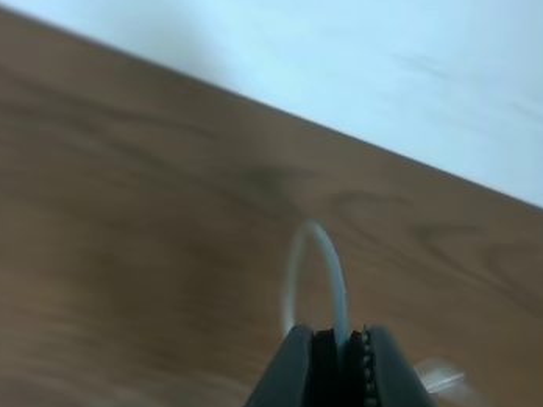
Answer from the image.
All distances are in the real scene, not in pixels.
- Euclidean distance point (x=209, y=346) to point (x=330, y=173): 238 millimetres
- point (x=209, y=166) observed depth: 558 millimetres
- point (x=493, y=111) z distance from camera: 534 millimetres
- point (x=495, y=258) or point (x=209, y=346) farther away: Point (x=495, y=258)
- sensor-to-point (x=330, y=173) distance: 594 millimetres
- depth of point (x=301, y=306): 511 millimetres
- point (x=493, y=353) range from camera: 541 millimetres
- real distance point (x=495, y=258) to point (x=493, y=111): 186 millimetres
